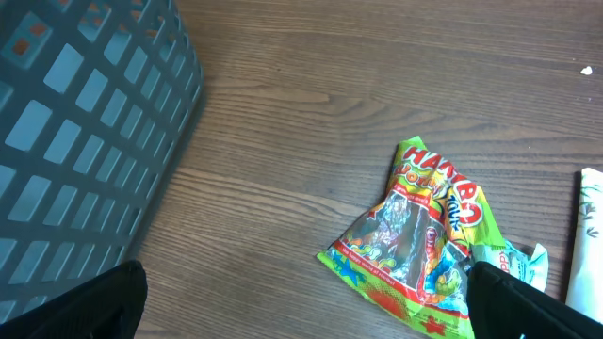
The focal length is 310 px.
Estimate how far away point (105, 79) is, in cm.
20.1
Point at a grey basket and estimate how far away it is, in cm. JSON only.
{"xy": [101, 74], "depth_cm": 19.7}
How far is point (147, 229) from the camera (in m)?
0.331
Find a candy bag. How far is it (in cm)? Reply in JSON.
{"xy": [399, 255], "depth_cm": 26.7}
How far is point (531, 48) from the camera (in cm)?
35.7
